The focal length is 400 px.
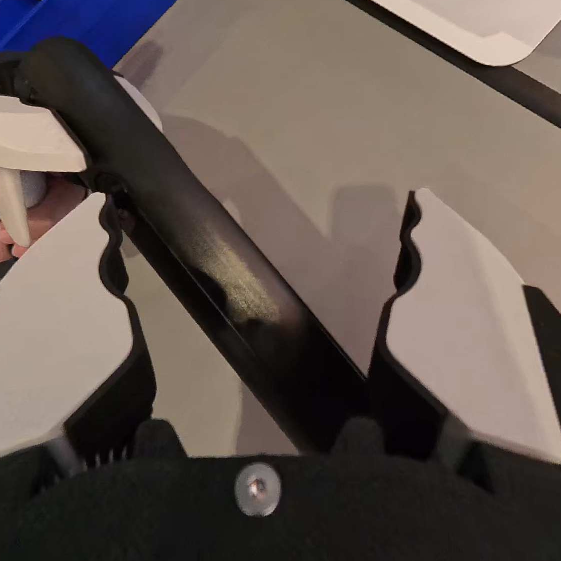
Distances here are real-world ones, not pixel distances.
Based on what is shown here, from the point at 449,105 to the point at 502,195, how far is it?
0.082 m

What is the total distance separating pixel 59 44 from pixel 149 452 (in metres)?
0.129

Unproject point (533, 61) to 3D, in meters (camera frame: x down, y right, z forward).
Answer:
(-0.174, 0.199, 0.298)

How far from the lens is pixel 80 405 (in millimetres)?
67

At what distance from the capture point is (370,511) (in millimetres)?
54

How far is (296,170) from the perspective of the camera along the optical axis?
325mm

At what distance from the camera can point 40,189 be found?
0.636ft

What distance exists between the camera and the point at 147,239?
0.131 m

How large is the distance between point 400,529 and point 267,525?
16 mm

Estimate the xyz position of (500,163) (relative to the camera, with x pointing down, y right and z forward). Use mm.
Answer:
(-91, 166, 298)

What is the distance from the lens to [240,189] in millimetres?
333

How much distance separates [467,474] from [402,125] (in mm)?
299

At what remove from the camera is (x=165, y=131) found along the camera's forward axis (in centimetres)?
34.9

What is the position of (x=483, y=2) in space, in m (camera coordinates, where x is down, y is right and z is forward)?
(-0.231, 0.169, 0.303)

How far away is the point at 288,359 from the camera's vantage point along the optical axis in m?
0.124

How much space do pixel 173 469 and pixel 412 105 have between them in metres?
0.329

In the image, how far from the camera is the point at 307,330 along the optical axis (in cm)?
12.6
